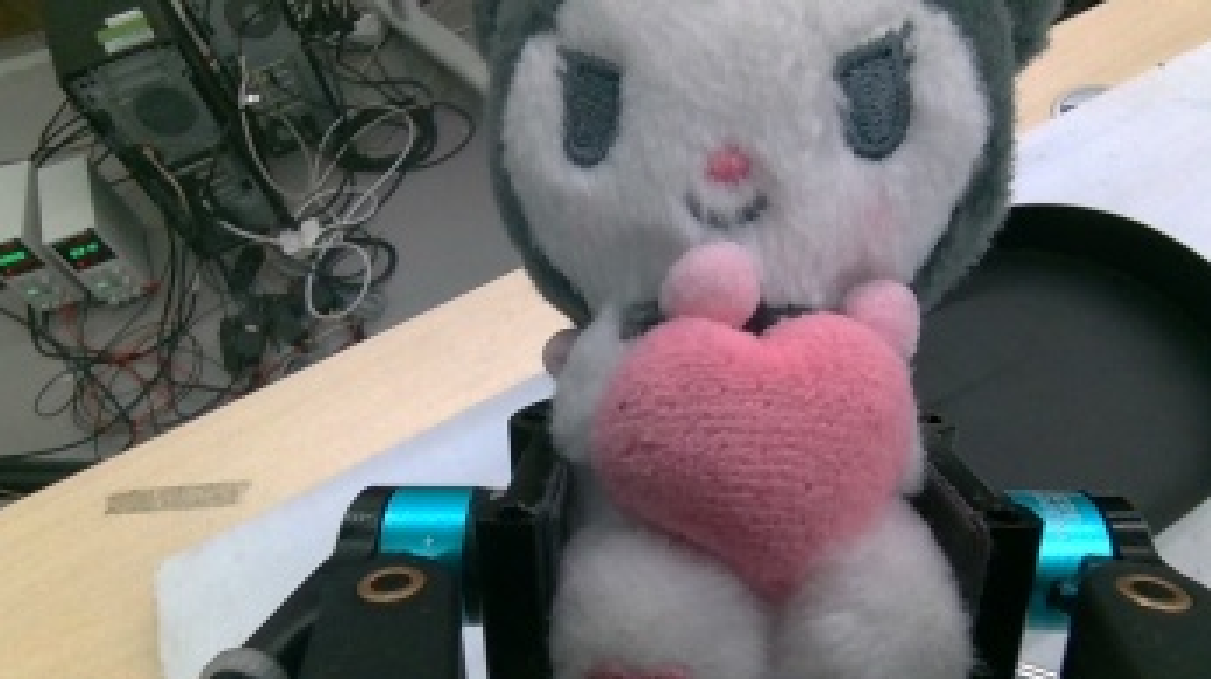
<question>Based on this photo, what's the distance between the plush toy at x=750, y=148 and the black tray at x=1100, y=376?</question>
<answer>33.0 centimeters</answer>
<question>What's the grasp width for the pink heart at x=750, y=439?</question>
<answer>2.2 centimeters</answer>
<question>Could you estimate how far the plush toy is from the camera?</question>
<answer>6.1 centimeters</answer>
